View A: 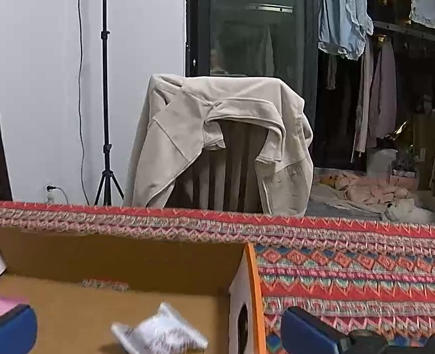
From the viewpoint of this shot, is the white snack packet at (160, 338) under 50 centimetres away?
yes

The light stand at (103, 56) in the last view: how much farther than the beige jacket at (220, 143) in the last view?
Around 51.0 centimetres deeper.

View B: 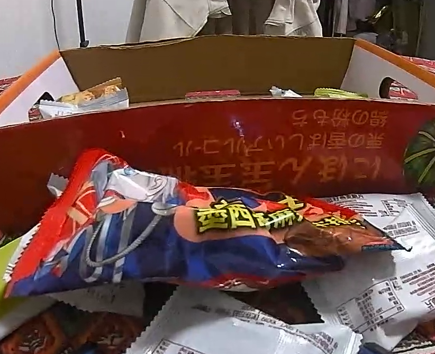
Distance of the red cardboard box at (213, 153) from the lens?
Roughly 21.2 centimetres from the viewpoint.

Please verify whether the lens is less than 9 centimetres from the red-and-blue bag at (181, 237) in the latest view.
no

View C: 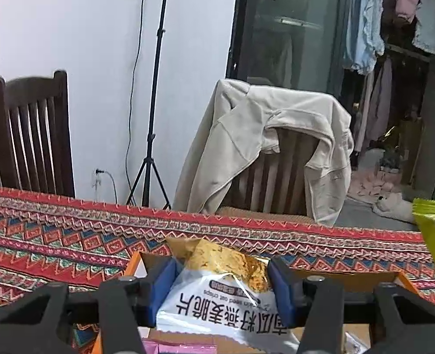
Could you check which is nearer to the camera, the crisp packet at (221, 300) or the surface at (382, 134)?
The crisp packet at (221, 300), by the look of it.

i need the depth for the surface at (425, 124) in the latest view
It's 325.4 centimetres away.

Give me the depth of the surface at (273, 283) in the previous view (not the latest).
Depth: 14.8 centimetres.

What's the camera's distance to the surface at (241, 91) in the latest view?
That's 106.5 centimetres.

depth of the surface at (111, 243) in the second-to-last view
Depth: 12.3 centimetres.

